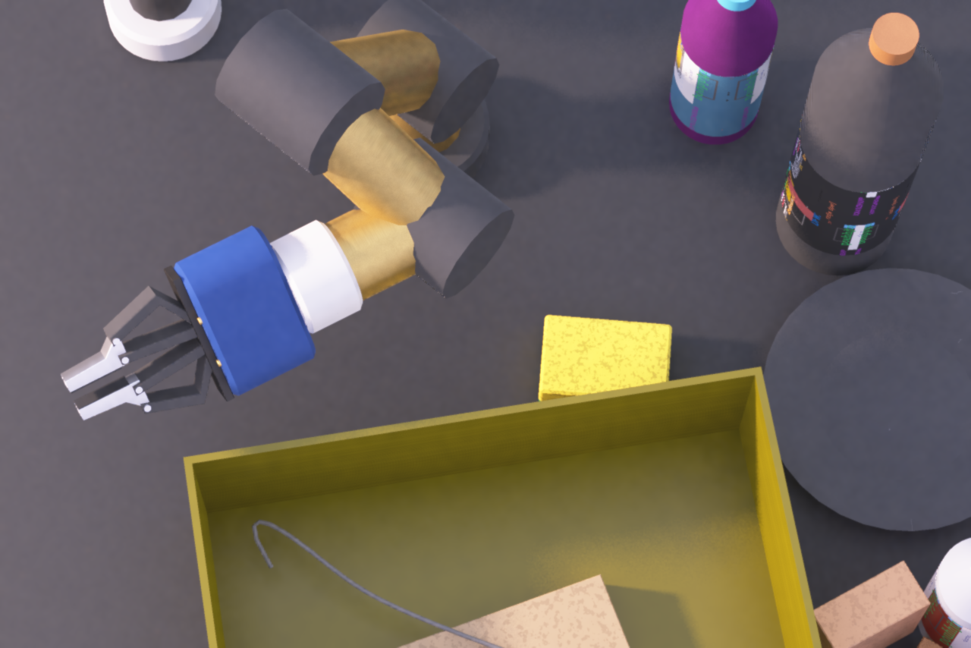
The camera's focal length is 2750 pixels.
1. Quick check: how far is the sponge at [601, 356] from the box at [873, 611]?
About 0.28 m.
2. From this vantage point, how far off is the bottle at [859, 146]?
That's 1.83 m.
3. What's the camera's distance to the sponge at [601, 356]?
Estimated at 1.99 m.
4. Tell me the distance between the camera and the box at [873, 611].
About 1.87 m.
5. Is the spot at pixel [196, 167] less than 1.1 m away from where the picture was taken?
No.
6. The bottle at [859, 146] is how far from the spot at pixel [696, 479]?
~0.29 m
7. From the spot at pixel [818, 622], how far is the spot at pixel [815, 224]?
Looks like 0.29 m.
